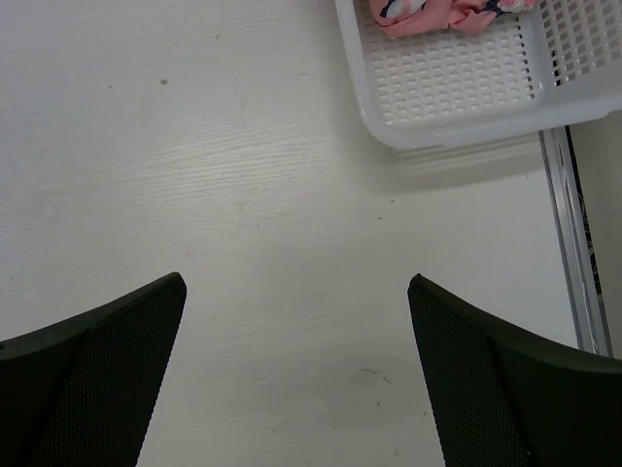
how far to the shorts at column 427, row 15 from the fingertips 33.8 cm
